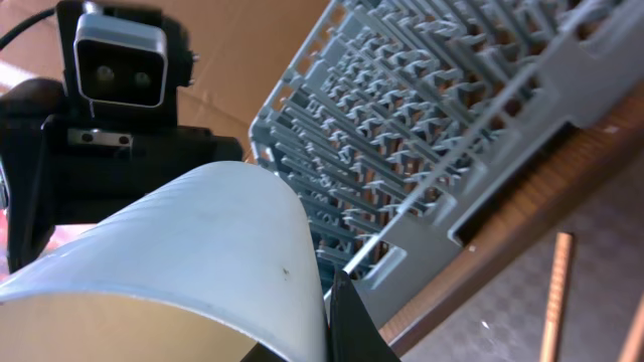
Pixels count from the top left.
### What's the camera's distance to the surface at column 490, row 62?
29.7 cm

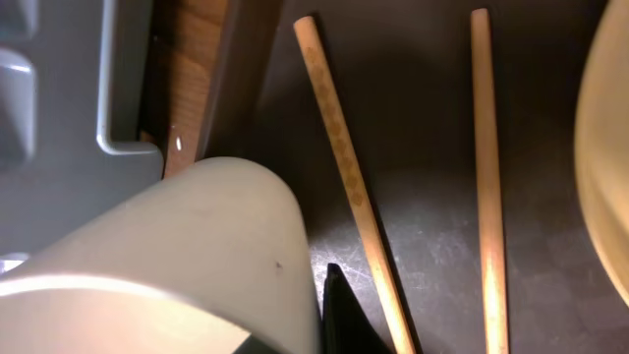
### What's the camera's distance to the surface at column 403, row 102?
11.7 cm

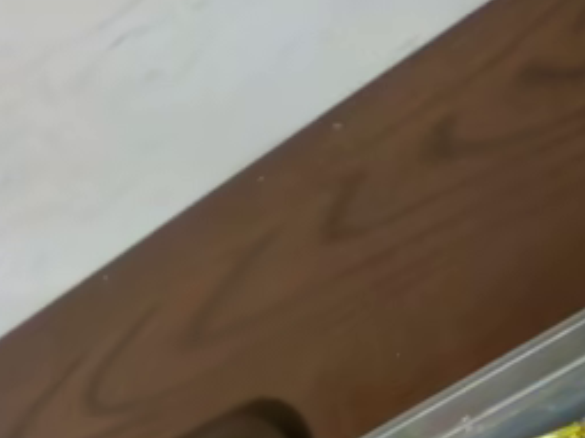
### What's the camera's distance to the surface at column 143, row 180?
58.6 cm

